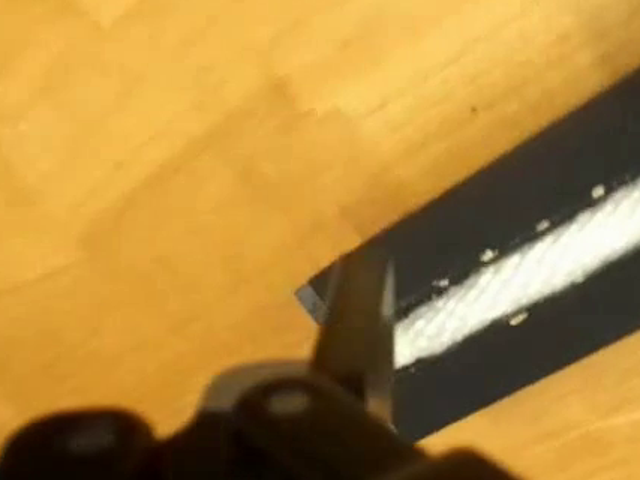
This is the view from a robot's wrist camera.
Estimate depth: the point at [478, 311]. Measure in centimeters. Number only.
35.3
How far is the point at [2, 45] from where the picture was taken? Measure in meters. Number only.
0.483
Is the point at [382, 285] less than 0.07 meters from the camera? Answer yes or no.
No.
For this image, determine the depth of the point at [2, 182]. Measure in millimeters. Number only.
513
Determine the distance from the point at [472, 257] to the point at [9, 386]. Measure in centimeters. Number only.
29.8
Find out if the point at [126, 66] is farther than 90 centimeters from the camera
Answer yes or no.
No.
